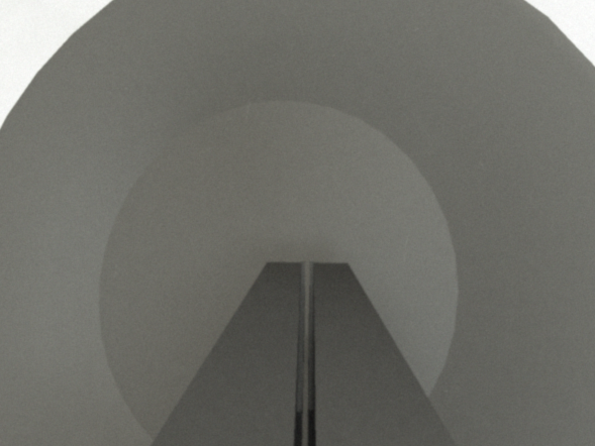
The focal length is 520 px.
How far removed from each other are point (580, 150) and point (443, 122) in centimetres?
2.8

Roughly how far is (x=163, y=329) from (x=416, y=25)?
0.309 ft

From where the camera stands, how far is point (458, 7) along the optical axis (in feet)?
0.349

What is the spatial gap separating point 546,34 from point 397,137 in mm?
36

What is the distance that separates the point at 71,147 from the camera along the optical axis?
0.140m

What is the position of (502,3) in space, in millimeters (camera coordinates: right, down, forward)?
(41, -44, 101)

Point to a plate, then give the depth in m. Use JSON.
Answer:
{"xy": [307, 162], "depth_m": 0.126}

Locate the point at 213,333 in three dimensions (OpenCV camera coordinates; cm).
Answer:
(-2.0, 2.7, 12.6)

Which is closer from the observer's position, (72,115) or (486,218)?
(486,218)

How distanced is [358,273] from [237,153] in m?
0.044

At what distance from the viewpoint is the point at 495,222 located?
105 mm

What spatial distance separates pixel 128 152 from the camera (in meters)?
0.141

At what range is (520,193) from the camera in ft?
0.333

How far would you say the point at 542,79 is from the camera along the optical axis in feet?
0.322

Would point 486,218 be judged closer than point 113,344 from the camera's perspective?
Yes

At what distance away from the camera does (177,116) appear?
0.138m

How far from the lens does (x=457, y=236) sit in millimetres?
111
